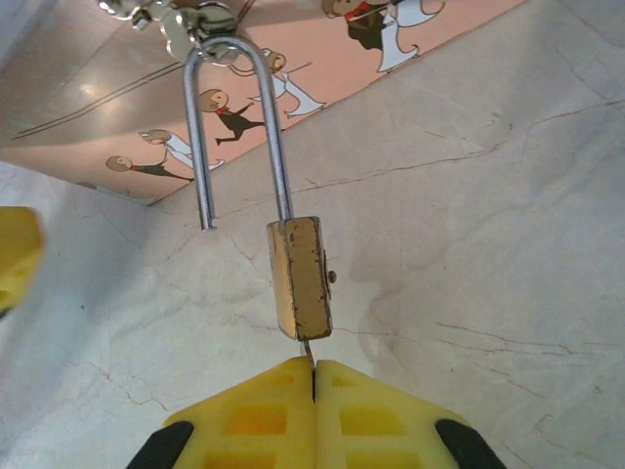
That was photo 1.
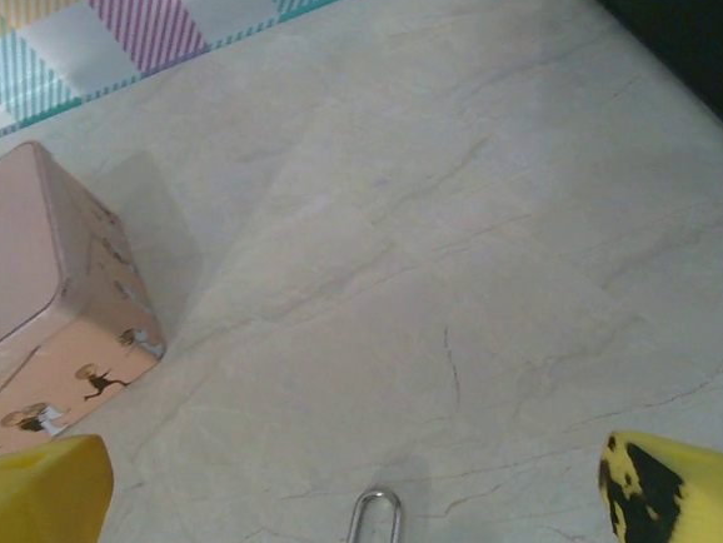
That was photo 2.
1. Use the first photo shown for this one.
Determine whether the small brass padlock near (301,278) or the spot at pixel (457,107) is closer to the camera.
small brass padlock near (301,278)
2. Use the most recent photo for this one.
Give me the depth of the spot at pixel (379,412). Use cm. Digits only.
25.2
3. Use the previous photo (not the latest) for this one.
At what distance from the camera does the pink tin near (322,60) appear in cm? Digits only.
12.2
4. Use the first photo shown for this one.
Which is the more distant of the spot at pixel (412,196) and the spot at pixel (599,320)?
spot at pixel (412,196)
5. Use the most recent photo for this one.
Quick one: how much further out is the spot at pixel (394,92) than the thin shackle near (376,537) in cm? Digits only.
16.0
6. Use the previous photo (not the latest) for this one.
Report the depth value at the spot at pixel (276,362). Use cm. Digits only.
13.5
